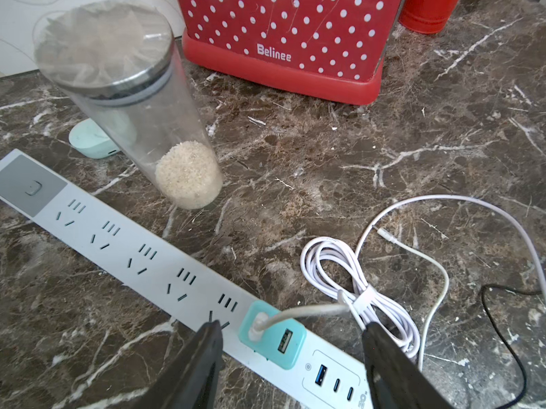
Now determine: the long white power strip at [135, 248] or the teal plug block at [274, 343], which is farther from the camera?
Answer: long white power strip
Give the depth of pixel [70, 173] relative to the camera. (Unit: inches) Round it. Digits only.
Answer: 11
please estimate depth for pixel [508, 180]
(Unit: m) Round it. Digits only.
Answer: 0.27
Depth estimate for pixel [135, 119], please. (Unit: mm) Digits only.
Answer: 143
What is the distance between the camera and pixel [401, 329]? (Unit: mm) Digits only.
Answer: 198
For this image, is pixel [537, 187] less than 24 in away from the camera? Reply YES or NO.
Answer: YES
